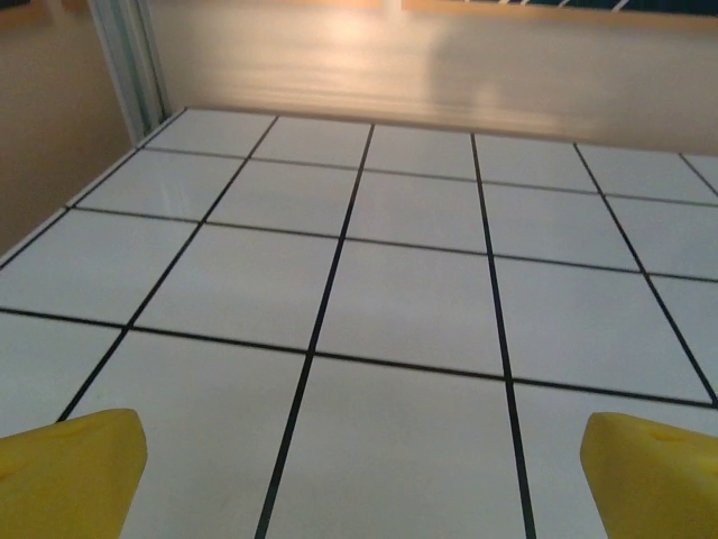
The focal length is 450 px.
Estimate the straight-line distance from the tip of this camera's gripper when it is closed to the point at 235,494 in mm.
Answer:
106

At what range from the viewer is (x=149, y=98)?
1.511 feet

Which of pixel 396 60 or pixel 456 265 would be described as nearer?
pixel 456 265

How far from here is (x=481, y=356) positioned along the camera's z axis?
230 millimetres

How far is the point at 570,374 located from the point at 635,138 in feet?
1.118

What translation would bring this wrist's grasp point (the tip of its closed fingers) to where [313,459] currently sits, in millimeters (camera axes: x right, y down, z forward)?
(-19, 44, 91)

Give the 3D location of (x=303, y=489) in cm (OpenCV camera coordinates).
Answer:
(-2.1, 8.6, 17.5)

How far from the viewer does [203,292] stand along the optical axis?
0.845 feet

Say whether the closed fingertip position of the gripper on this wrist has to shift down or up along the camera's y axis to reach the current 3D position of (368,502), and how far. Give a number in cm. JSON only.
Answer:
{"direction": "down", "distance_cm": 5.6}

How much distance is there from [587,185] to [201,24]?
39.4 centimetres

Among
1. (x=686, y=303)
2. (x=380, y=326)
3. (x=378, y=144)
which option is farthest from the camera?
(x=378, y=144)

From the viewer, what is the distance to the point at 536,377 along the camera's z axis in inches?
8.67

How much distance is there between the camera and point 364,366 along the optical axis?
222 mm

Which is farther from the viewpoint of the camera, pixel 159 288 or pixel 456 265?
pixel 456 265

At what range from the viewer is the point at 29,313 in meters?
0.240

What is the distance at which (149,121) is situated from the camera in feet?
1.518

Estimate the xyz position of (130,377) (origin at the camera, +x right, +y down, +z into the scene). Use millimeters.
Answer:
(-108, 51, 211)

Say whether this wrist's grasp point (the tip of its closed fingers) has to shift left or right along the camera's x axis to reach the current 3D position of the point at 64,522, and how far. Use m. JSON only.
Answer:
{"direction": "left", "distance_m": 0.048}

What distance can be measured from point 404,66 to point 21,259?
36.0 cm

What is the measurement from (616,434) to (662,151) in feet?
1.568

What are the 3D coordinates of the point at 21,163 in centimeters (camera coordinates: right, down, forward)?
(-25.1, -8.1, 32.9)

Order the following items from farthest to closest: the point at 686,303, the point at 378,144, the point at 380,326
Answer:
the point at 378,144 > the point at 686,303 > the point at 380,326

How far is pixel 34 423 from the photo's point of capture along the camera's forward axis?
0.191 metres

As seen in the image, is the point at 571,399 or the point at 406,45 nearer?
the point at 571,399

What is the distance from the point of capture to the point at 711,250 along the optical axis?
0.308 m

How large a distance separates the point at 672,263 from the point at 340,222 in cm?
22.7

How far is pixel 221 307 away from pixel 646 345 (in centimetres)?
23.5
